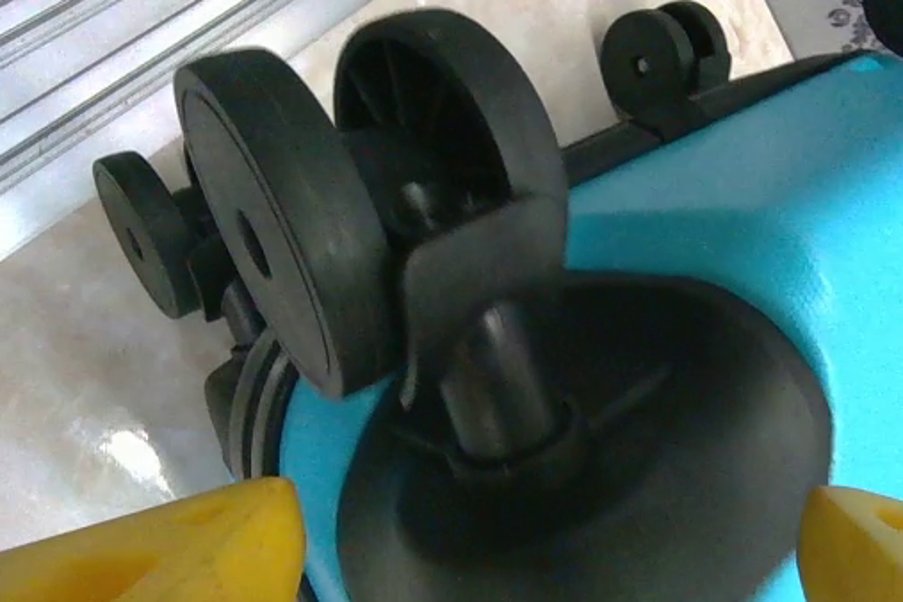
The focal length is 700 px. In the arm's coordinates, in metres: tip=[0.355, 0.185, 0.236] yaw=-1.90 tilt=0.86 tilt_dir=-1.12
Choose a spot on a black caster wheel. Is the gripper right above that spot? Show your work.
Black caster wheel: pixel (282, 230)
Going straight down, the gripper lands at: (467, 491)
Gap right in the picture ≈ -0.032 m
Gap up in the picture ≈ 0.038 m
Picture right, in the arm's axes = (cos(yaw), sin(yaw)) = (cos(-1.90), sin(-1.90)) = (-0.323, -0.946)
Picture up, in the arm's axes = (-sin(yaw), cos(yaw)) = (0.946, -0.323)
Move = gap right × picture right + gap up × picture up = -0.032 × (-0.323, -0.946) + 0.038 × (0.946, -0.323) = (0.046, 0.018) m
New position = tip + move = (0.355, 0.185) + (0.046, 0.018) = (0.401, 0.203) m
Length of the move = √(0.046² + 0.018²) = 0.049 m
Lined up (within 0.02 m)? 0.049 ≥ 0.02, so no
